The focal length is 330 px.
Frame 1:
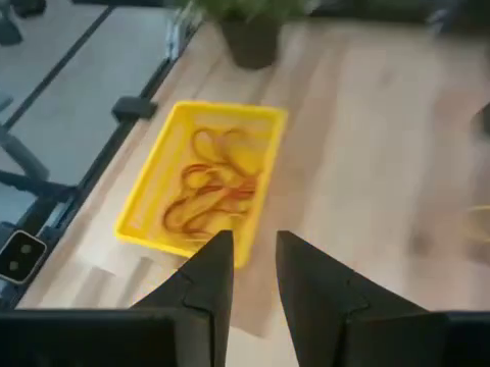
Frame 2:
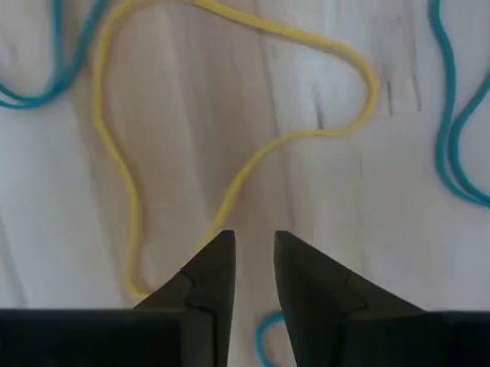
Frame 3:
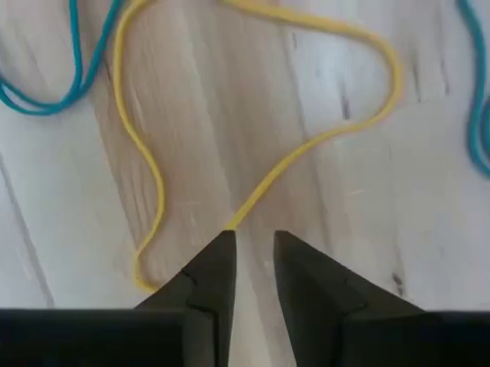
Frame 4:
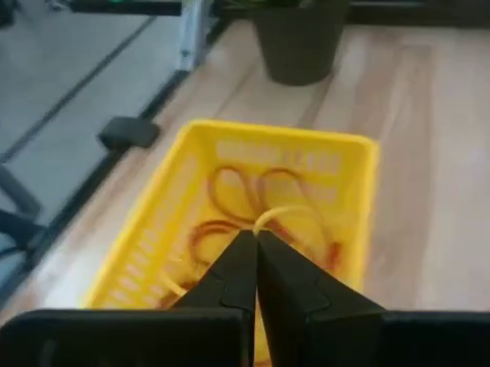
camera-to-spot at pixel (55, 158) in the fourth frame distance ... 1494 mm
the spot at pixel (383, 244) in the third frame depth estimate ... 135 mm
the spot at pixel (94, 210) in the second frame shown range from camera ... 134 mm
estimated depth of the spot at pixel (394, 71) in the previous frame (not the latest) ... 124 mm
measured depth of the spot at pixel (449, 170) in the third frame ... 130 mm
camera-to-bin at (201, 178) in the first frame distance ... 343 mm
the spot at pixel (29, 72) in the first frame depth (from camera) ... 1698 mm
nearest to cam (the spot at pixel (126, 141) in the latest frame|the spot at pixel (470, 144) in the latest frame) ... the spot at pixel (470, 144) in the latest frame
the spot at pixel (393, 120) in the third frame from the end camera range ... 128 mm
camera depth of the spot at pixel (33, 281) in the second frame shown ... 139 mm
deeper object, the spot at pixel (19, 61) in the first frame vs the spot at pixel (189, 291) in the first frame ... the spot at pixel (19, 61) in the first frame
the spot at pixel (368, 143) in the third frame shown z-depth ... 128 mm
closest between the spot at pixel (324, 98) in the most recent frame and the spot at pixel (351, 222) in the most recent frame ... the spot at pixel (351, 222) in the most recent frame
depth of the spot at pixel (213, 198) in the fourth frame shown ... 222 mm
